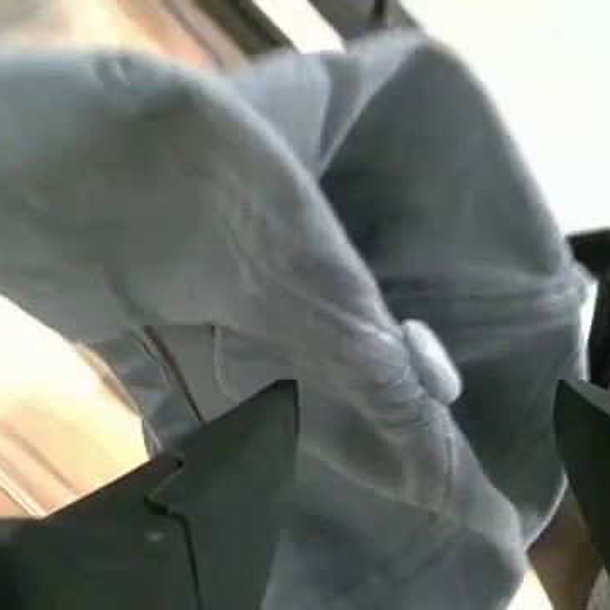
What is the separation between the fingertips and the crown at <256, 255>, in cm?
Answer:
4.5
